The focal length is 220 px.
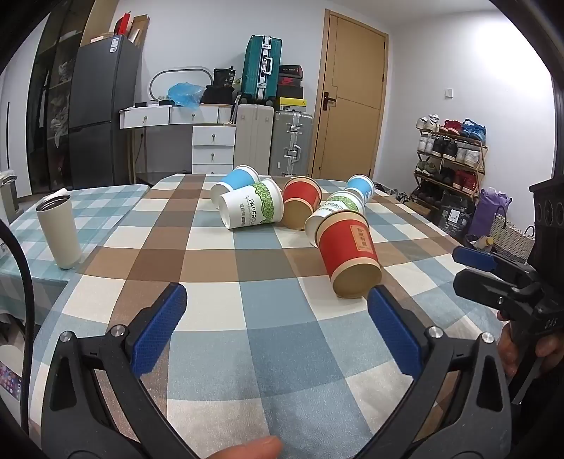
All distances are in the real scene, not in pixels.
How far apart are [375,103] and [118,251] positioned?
3.139m

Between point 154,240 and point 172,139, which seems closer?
point 154,240

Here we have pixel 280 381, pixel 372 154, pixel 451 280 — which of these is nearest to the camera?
pixel 280 381

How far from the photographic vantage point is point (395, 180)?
8.085ft

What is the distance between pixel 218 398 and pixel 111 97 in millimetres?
2006

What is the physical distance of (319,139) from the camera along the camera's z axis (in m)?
2.407

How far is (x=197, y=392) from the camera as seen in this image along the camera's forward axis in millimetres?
110

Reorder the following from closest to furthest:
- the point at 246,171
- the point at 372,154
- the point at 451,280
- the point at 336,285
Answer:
1. the point at 336,285
2. the point at 451,280
3. the point at 246,171
4. the point at 372,154

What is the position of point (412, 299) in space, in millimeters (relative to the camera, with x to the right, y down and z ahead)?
(166, 92, 215)

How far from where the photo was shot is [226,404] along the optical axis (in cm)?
10.6

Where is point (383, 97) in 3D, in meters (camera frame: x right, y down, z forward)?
(1.489, -1.745, 2.387)

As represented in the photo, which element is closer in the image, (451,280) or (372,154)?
(451,280)

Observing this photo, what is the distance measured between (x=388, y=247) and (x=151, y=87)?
229.1cm

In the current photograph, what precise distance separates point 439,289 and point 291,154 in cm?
172.2

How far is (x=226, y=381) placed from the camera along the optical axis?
12.3 centimetres

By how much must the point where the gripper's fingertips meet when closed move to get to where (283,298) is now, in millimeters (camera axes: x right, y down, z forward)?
(7, 41, 81)

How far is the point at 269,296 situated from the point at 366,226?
0.139m

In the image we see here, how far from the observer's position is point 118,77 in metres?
1.135

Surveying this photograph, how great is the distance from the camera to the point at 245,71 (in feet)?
5.027

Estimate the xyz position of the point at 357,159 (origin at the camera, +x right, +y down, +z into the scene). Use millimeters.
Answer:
(1071, -857, 2664)

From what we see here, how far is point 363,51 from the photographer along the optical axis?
79.50 inches

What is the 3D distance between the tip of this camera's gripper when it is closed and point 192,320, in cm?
10.0

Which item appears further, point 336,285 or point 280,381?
point 336,285

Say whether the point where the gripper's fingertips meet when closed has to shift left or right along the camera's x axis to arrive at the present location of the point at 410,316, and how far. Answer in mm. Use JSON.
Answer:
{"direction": "right", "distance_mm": 60}

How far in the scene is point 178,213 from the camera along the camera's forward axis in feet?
1.187

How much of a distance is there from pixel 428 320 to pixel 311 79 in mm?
2574

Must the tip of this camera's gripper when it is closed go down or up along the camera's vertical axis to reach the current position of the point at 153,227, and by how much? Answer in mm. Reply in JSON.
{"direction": "up", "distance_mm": 28}
